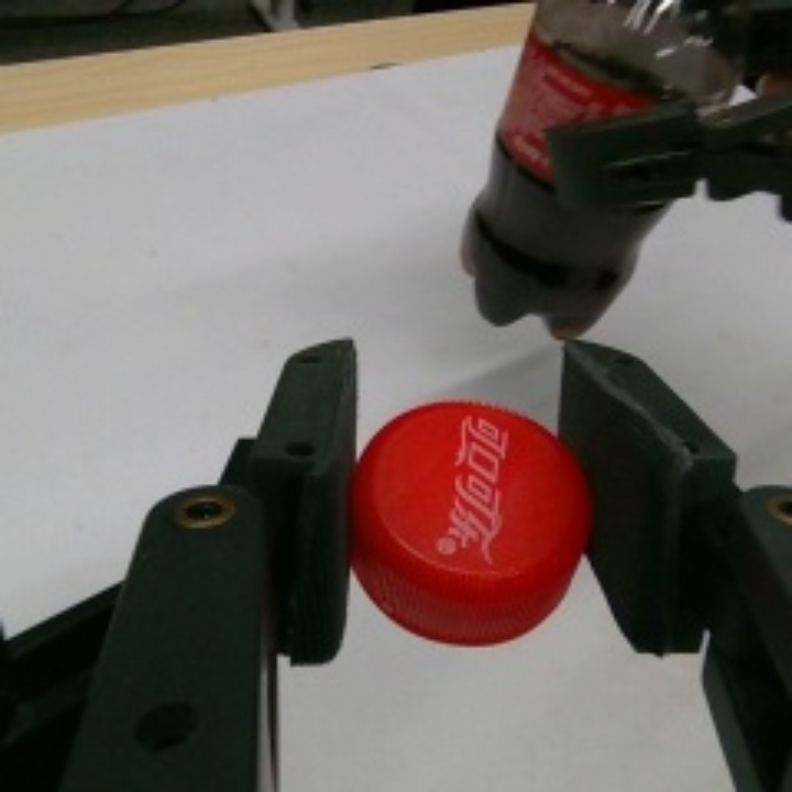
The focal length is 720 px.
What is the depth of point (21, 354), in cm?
28.3
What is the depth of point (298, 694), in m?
0.23
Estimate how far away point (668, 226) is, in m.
0.42
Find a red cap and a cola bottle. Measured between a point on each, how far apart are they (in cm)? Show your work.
Red cap: pixel (470, 516), depth ≈ 9.0 cm
Cola bottle: pixel (549, 229), depth ≈ 22.7 cm
Gap in the image plane ≈ 7.7 cm
Depth gap = 22.7 - 9.0 = 13.7 cm
Straight-line distance = √(gap in the image plane² + depth gap²) = √(7.7² + 13.7²) = 15.7 cm
